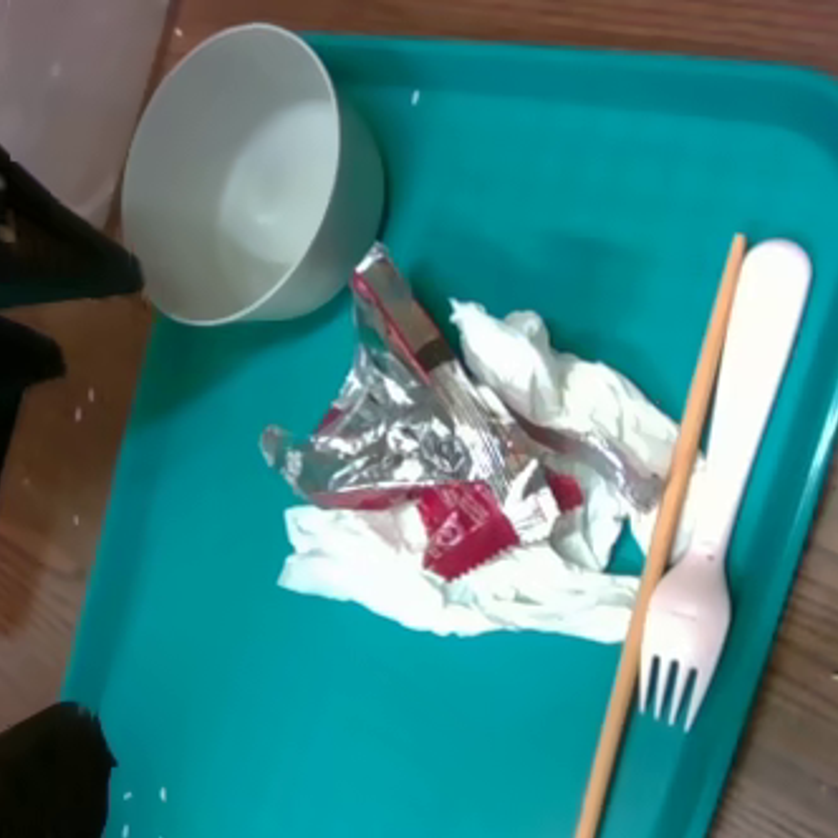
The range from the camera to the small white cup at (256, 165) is 36.9 centimetres.
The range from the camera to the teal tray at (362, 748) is 32.9 centimetres.
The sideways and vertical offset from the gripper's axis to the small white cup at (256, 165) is 10.7 centimetres left and 3.6 centimetres up.
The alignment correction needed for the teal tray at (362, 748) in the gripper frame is 5.1 centimetres left and 17.4 centimetres down.
